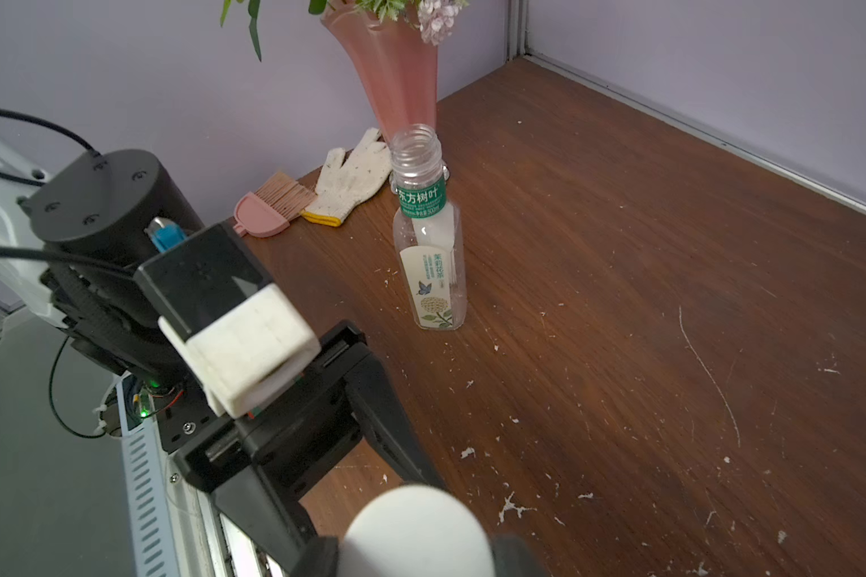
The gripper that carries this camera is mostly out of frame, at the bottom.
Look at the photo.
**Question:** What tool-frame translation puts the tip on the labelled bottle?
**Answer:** right 2.2 centimetres, up 1.8 centimetres and forward 27.4 centimetres

